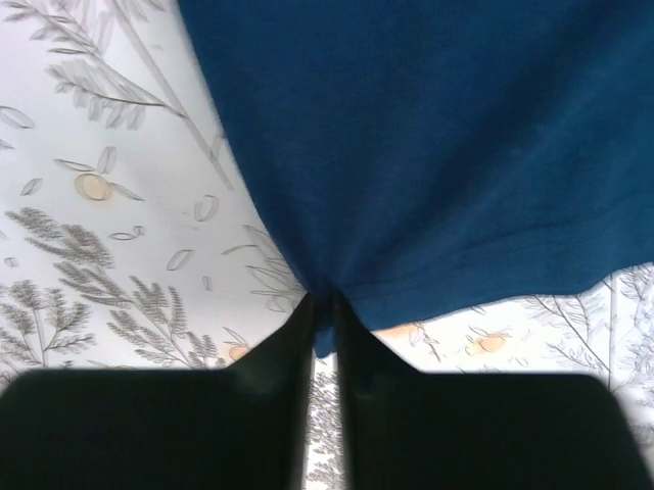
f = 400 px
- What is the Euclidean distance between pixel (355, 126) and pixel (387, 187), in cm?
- roughly 2.2 cm
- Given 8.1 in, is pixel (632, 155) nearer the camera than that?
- yep
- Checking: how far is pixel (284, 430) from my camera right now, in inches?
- roughly 2.1 in
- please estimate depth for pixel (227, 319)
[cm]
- roughly 15.8 cm
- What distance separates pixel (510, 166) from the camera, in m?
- roughly 0.116 m
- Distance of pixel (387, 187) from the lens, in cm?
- roughly 12.3 cm
